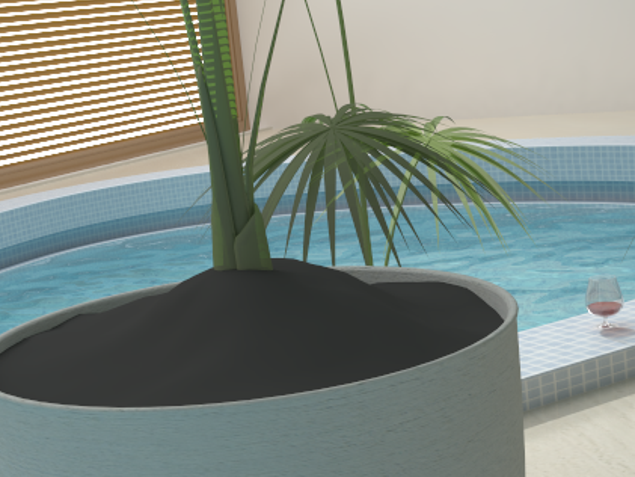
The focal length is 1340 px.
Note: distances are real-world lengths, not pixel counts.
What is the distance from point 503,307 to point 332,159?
56 cm

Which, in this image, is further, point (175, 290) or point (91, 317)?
point (91, 317)

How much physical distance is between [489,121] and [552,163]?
256 cm

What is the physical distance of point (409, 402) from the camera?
1.36m

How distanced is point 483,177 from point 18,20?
7.56 m

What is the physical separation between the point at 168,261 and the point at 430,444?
5906 millimetres

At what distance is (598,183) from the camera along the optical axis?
7.68 meters

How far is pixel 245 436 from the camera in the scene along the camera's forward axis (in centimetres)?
131

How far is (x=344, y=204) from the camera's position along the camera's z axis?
841cm

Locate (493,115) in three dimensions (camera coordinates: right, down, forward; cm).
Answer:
(137, -96, 1048)

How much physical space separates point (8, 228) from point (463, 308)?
20.0ft

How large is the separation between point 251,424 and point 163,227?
23.3ft

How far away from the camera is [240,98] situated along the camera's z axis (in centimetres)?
1162

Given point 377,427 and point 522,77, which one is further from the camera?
point 522,77

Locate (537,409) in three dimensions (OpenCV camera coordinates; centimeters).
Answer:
(53, 41, 326)

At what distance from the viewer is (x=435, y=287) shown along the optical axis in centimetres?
179

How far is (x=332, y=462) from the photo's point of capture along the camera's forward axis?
1.33 m

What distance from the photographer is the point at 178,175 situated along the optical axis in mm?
8235

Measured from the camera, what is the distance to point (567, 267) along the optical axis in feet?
19.8

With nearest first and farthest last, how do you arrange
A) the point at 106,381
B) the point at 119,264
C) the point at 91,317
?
the point at 106,381 → the point at 91,317 → the point at 119,264

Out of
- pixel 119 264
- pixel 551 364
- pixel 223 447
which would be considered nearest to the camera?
pixel 223 447

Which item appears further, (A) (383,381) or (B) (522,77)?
(B) (522,77)

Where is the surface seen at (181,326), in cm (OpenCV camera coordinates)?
(-16, 10, 155)
